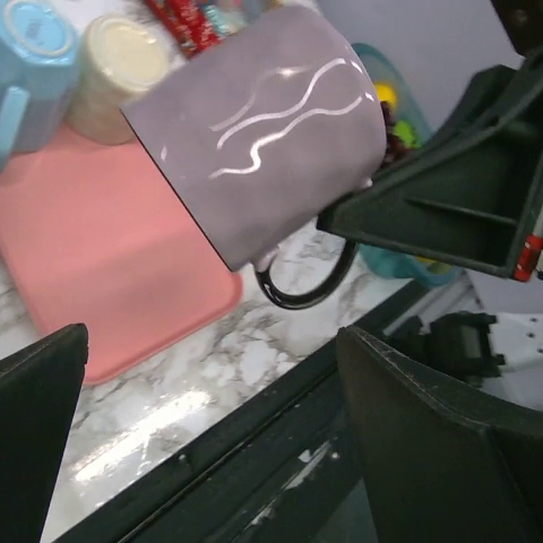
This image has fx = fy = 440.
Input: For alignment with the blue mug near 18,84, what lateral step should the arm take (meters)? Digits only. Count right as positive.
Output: -0.148
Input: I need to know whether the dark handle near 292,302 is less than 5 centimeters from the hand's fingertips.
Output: no
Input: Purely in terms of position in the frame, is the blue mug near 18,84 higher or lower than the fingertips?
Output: higher
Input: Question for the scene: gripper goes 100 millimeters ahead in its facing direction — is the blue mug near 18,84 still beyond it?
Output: yes
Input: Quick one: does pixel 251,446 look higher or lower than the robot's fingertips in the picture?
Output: lower
